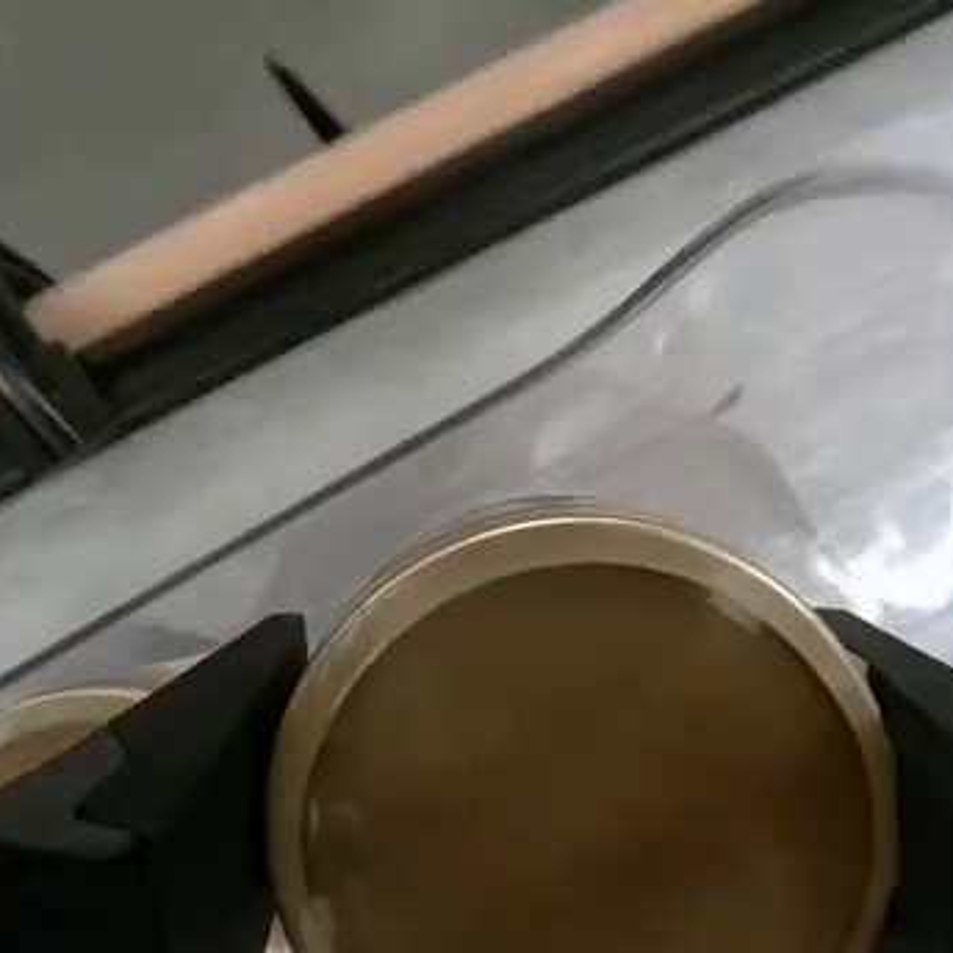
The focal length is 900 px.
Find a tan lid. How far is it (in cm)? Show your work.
Position in the image: (580, 754)
Opposite edges: (278, 746), (890, 746)
Apparent size = 890 - 278 = 612 px
Real size ~ 5.6 cm
Depth = focal length * real size / apparent size = 900 * 5.6 / 612 = 8.2 cm
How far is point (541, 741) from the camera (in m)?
0.088
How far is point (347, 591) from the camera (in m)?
0.230
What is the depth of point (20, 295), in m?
0.231
